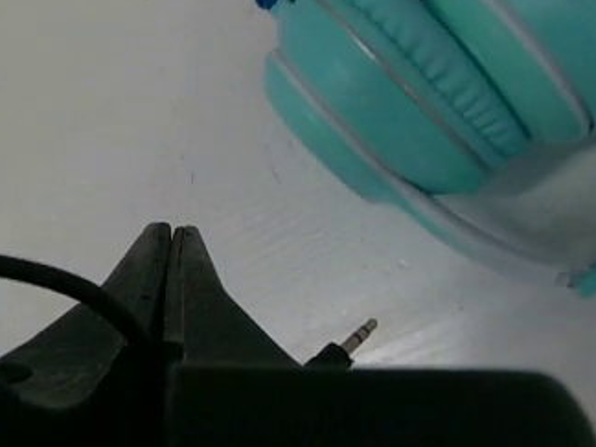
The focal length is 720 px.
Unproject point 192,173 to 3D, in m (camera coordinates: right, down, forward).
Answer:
(-0.046, -0.021, 0.310)

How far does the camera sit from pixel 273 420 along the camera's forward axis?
0.03 metres

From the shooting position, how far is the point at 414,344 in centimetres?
26.9

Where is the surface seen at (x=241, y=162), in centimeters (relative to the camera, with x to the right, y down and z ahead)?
(-2.4, -2.5, 30.2)

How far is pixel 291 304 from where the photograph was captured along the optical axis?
0.29m

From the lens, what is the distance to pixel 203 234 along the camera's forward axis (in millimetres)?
304

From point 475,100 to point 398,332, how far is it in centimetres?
10.0

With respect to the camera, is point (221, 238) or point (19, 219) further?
point (19, 219)

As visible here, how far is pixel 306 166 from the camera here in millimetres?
291

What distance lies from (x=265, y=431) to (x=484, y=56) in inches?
7.21

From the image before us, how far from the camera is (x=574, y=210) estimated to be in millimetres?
253

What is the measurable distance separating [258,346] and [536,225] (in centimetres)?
19.1

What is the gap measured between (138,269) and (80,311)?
19 millimetres

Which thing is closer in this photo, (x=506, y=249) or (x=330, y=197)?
(x=506, y=249)

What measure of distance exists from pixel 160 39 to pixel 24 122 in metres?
0.09

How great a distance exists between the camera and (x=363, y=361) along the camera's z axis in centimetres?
27.5

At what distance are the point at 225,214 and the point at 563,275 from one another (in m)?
0.14

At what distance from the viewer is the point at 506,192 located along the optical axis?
26.2cm

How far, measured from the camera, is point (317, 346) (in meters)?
0.28

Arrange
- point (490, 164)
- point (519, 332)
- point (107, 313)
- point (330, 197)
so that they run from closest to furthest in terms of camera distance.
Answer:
point (107, 313), point (490, 164), point (519, 332), point (330, 197)

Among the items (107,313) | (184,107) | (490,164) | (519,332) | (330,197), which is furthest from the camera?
(184,107)

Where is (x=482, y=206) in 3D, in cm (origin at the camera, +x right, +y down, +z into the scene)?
(6.4, -0.6, 26.4)

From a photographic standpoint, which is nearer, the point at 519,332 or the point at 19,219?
the point at 519,332
